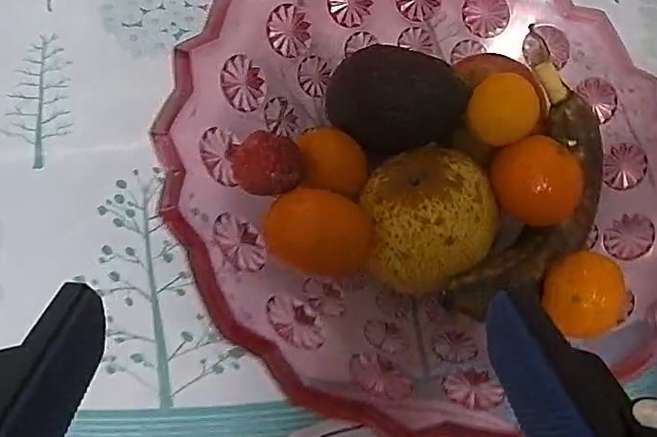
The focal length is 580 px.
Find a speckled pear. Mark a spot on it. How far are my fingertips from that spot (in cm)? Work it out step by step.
Where the fingertips would meet: pixel (287, 291), depth ≈ 13.1 cm
Speckled pear: pixel (427, 216), depth ≈ 24.6 cm
Ahead = object depth - fingertip depth = 24.6 - 13.1 = 11.5 cm
Right of the fingertips ≈ 6.1 cm
Down from the fingertips ≈ -0.2 cm
Total distance = √(ahead² + right² + down²) = √(11.5² + 6.1² + (-0.2)²) = 13.0 cm
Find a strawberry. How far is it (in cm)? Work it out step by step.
Location: (266, 162)
Edges: (232, 172), (302, 154)
Size in the image = √((302 - 232)² + (172 - 154)²) = 72 px
True size ≈ 3.2 cm
Distance = focal length · true size / size in the image = 580 · 3.2 / 72 = 25.8 cm
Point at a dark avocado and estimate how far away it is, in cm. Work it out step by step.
Location: (394, 97)
Edges: (325, 91), (462, 121)
Size in the image = √((462 - 325)² + (121 - 91)²) = 140 px
True size ≈ 6.9 cm
Distance = focal length · true size / size in the image = 580 · 6.9 / 140 = 28.6 cm
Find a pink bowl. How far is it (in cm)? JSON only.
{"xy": [652, 228], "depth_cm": 26.1}
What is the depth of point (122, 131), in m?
0.321
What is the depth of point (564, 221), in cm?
26.2
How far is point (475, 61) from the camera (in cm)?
29.6
